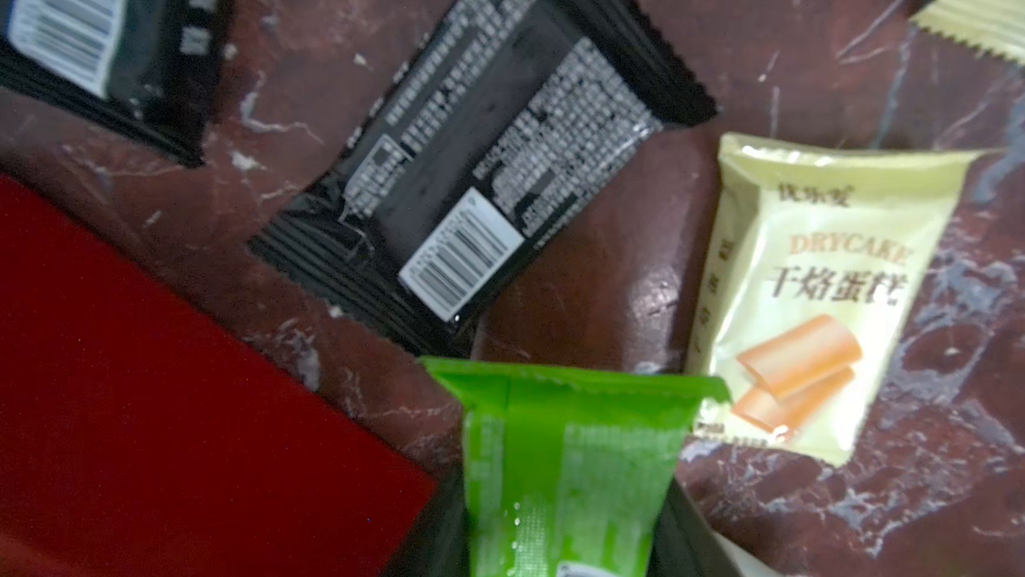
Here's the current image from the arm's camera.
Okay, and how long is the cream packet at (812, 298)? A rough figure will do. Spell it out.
Seven centimetres
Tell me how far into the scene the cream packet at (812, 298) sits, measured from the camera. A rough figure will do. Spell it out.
Nine centimetres
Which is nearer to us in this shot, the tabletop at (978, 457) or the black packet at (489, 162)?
The black packet
